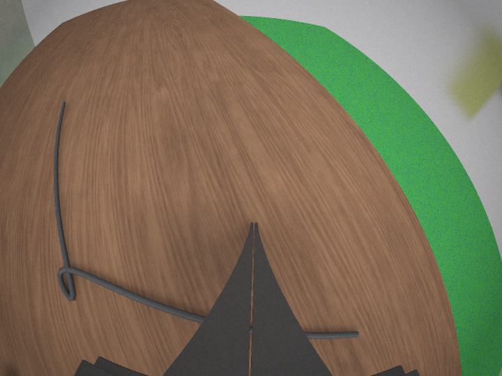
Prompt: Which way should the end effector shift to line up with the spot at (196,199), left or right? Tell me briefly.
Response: Measured against the claw, the spot at (196,199) lies left.

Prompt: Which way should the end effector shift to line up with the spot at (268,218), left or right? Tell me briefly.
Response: Measured against the claw, the spot at (268,218) lies right.

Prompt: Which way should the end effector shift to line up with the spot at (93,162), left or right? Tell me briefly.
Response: Measured against the claw, the spot at (93,162) lies left.

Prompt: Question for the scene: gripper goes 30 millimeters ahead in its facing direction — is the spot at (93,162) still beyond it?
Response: no

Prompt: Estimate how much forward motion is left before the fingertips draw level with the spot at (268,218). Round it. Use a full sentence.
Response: The along-axis distance from the fingertips to the spot at (268,218) works out to 0.01 meters.

